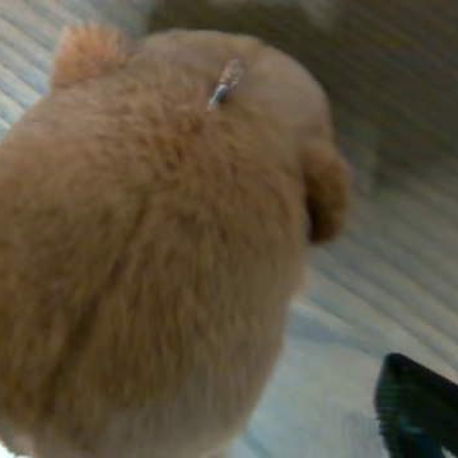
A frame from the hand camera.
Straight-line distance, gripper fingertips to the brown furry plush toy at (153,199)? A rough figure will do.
2 inches
